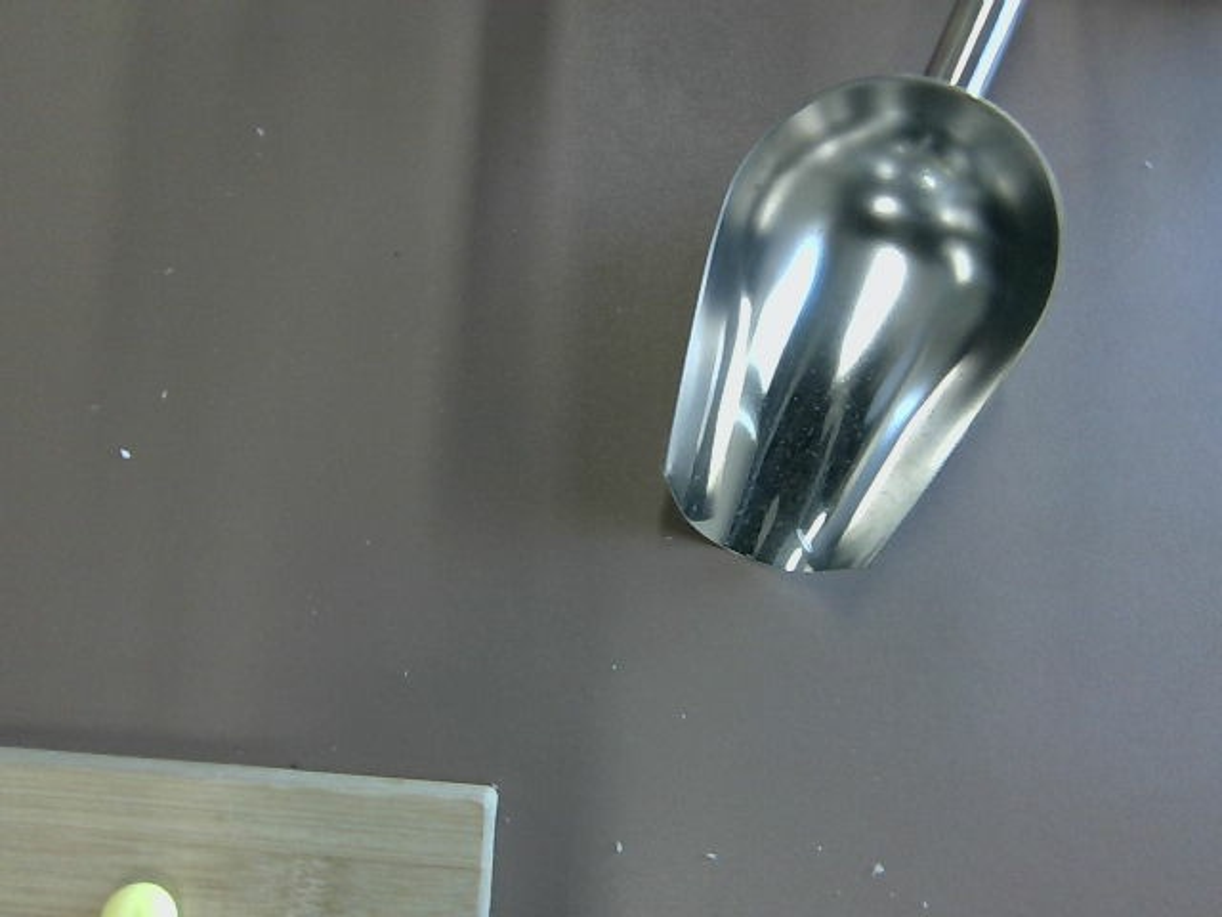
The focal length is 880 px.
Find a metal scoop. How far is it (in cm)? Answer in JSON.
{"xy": [881, 268], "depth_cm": 27.5}
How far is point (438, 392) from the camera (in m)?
0.299
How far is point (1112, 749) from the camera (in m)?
0.284
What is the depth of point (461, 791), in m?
0.277
